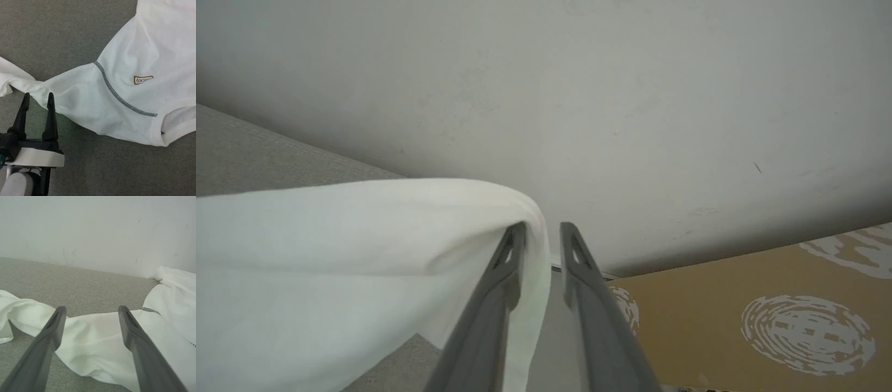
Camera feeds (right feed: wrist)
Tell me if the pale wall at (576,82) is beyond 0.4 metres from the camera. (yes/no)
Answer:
no
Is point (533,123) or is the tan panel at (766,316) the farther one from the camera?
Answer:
the tan panel at (766,316)
